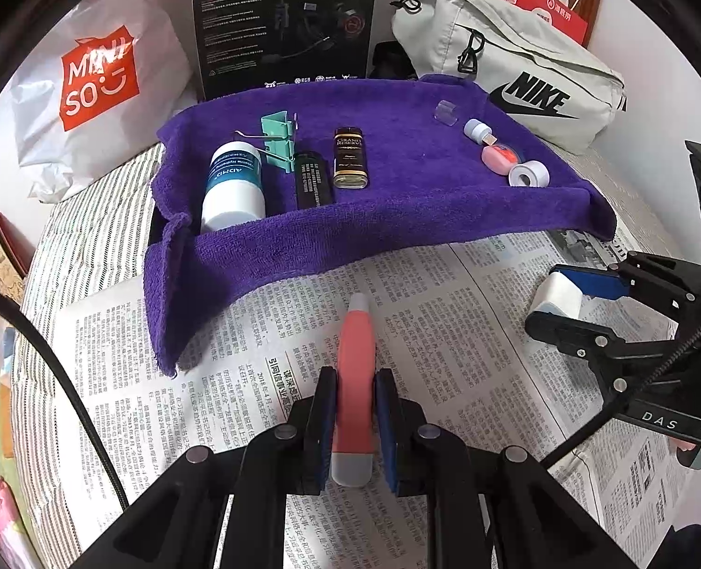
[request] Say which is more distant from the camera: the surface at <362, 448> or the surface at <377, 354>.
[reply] surface at <377, 354>
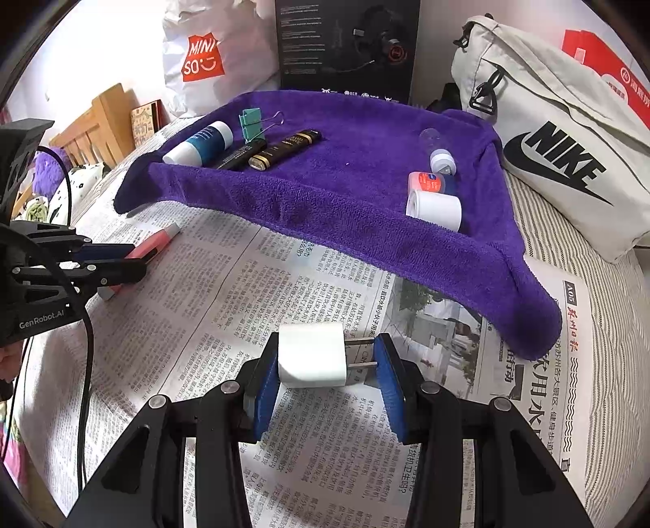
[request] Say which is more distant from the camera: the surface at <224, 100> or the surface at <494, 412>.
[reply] surface at <224, 100>
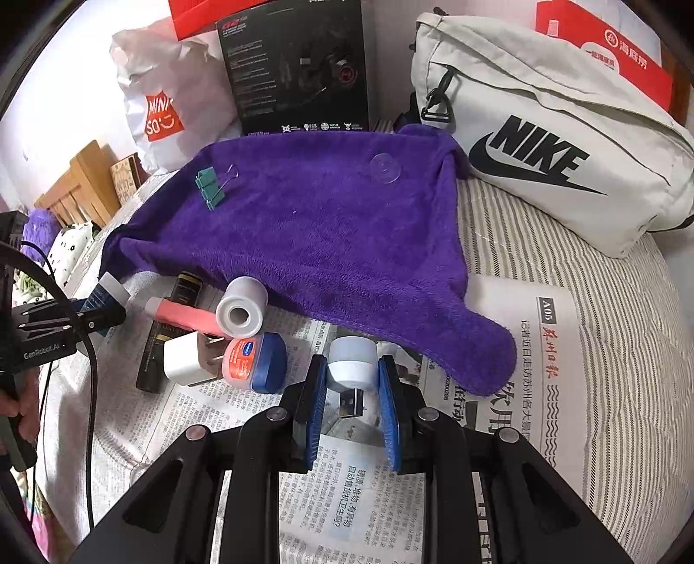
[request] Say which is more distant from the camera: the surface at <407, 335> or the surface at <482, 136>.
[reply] surface at <482, 136>
